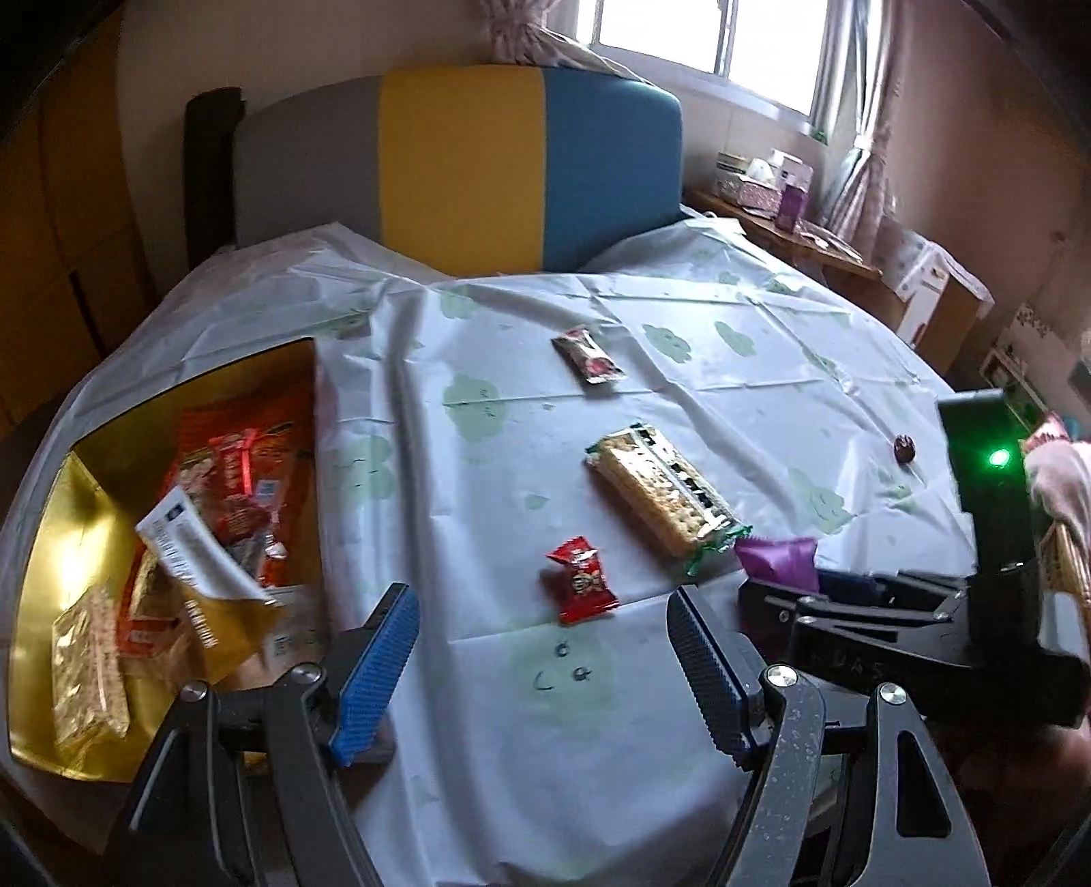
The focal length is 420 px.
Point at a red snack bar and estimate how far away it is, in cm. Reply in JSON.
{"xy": [588, 598], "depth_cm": 19.4}
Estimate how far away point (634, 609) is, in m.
0.200
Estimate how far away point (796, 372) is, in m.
0.386
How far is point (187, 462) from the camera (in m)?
0.226
